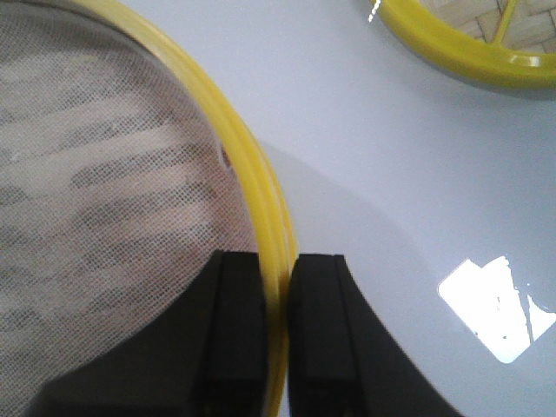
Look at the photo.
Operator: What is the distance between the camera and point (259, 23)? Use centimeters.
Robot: 29 cm
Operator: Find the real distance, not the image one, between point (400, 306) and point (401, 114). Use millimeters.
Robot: 118 mm
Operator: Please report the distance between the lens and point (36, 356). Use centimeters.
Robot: 15 cm
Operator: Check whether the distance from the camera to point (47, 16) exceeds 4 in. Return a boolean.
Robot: True
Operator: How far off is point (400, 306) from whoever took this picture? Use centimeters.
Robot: 25 cm
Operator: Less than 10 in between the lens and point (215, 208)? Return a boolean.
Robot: True
